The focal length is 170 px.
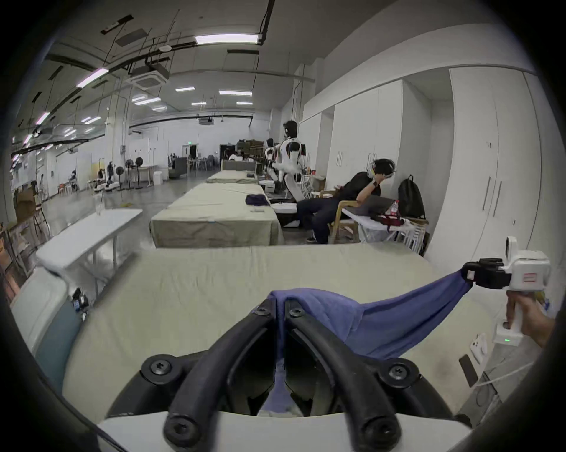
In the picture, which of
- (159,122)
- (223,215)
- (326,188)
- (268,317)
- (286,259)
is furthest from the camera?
(159,122)

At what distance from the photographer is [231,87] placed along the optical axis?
205.65 inches

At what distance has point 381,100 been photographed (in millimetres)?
1556

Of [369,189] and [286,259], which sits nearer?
[286,259]

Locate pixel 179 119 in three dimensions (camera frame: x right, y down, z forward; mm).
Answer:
(-4743, -4922, 5683)

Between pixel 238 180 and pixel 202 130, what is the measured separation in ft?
17.054

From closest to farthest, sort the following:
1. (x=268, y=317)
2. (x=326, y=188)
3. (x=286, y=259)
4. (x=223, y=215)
(x=268, y=317) → (x=286, y=259) → (x=223, y=215) → (x=326, y=188)

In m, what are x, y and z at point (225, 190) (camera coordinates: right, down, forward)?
(-0.856, -0.543, 2.345)

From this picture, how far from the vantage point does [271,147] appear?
4.090 metres

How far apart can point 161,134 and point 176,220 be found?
309.46 inches

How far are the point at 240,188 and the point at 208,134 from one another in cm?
599.6

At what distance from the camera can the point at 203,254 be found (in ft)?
2.700

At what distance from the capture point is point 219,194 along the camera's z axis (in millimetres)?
2084

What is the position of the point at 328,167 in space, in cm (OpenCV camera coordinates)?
(91.3, -121.7, 320.1)

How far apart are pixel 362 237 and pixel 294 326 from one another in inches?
66.24

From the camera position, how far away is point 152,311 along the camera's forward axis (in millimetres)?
432

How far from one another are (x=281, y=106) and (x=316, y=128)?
4.560 meters

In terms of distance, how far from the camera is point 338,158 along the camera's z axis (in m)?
2.805

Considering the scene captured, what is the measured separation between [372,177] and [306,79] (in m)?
5.561

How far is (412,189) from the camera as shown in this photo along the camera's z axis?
1.515 m

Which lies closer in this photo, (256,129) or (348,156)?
(348,156)

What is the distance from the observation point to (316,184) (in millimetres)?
3731

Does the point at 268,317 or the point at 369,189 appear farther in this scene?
the point at 369,189
